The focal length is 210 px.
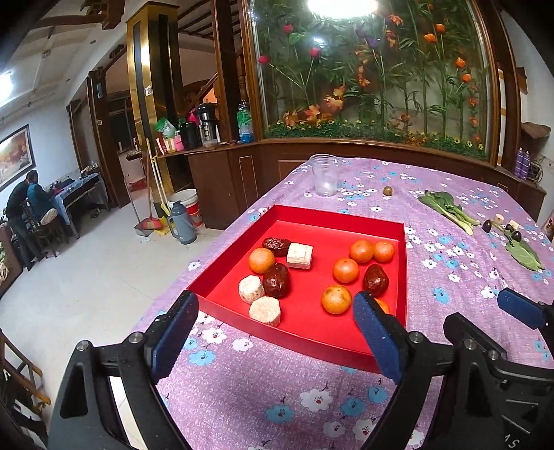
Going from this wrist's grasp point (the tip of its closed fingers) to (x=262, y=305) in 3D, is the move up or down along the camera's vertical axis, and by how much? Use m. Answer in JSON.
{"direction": "down", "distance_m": 0.039}

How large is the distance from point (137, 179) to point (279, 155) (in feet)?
11.480

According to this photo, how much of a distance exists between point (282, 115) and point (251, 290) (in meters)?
1.470

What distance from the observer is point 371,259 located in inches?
11.15

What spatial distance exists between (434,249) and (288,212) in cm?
26.8

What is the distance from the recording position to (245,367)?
17.2 centimetres

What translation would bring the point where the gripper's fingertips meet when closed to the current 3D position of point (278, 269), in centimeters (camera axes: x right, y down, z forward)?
(0.2, 0.8, 12.3)

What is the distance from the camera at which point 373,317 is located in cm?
8.4

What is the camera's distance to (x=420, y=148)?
1.058 metres

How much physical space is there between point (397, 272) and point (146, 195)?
3689 millimetres

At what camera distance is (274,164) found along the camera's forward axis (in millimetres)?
1520

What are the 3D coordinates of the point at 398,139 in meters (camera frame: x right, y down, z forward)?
(0.806, -0.620, 1.141)

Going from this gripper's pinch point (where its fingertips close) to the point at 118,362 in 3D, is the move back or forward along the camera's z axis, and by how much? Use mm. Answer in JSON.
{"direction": "back", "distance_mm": 83}

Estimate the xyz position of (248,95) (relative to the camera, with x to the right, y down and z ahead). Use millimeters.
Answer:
(-204, -992, 1297)

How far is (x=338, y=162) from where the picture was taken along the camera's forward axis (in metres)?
0.448

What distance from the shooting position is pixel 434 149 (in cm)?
103.8

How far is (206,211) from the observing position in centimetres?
182.1

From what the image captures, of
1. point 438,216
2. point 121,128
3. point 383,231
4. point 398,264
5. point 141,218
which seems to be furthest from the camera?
point 121,128

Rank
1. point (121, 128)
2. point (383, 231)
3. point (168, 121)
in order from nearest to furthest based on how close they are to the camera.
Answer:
point (383, 231) → point (168, 121) → point (121, 128)

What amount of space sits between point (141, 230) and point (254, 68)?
1.866m

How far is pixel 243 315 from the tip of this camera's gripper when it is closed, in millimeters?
79

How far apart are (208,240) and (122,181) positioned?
8.068 feet

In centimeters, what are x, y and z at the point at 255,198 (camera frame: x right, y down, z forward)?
(-16.8, -28.1, 168.9)

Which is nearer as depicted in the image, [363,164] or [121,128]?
[363,164]

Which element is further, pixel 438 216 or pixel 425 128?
pixel 425 128

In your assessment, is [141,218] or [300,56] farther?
[141,218]

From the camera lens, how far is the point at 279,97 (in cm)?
131.0
